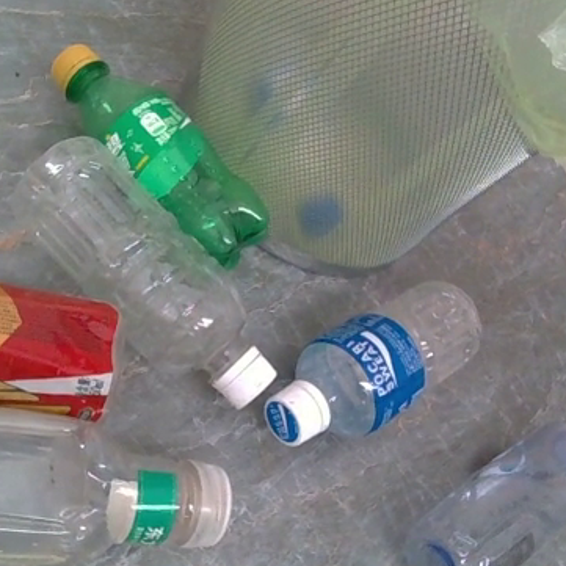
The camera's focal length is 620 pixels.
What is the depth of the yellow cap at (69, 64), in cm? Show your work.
Actual size ≈ 2.7 cm
Edges: (54, 77), (89, 49)
Apparent size = √((89 − 54)² + (77 − 49)²) = 45 px
Distance from the camera = focal length × actual size / apparent size = 620 × 2.7 / 45 = 37.2 cm
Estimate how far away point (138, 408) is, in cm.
33.1
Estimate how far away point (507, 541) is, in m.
0.34
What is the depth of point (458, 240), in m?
0.53
